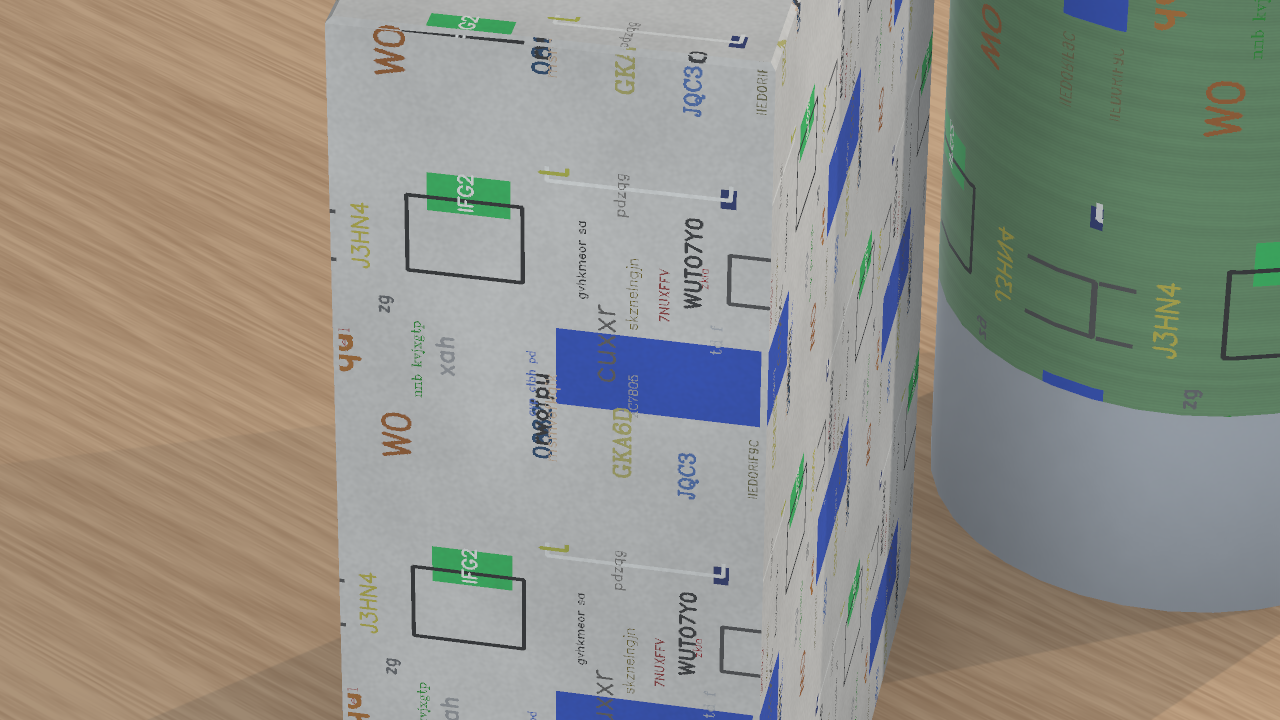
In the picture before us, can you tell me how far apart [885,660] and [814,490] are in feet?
0.408

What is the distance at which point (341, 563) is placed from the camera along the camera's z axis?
783 mm

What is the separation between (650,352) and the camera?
75.4 cm

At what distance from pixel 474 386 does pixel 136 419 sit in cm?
24.4

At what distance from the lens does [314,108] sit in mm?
1087

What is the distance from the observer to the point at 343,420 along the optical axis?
2.526 ft

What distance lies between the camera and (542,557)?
0.776 m

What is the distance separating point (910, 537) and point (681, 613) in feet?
0.589

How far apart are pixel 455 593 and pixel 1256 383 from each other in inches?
7.65

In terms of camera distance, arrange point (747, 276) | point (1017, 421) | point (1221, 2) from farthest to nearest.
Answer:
point (1017, 421)
point (1221, 2)
point (747, 276)

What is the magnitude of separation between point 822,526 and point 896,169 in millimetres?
69

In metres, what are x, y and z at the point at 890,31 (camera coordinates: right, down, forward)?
(0.037, -0.049, 0.843)

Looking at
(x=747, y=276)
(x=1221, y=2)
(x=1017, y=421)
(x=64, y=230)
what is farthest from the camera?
(x=64, y=230)

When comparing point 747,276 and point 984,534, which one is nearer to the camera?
point 747,276

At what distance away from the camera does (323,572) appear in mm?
959

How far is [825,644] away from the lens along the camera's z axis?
0.850m

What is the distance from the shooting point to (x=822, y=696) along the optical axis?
854 mm

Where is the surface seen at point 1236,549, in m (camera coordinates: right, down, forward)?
(0.100, 0.032, 0.945)

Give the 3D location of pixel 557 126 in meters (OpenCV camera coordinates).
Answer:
(-0.011, -0.031, 0.737)

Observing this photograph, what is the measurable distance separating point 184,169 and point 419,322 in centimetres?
31.6

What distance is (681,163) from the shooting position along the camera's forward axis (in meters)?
0.737

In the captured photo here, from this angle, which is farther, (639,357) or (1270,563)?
(1270,563)
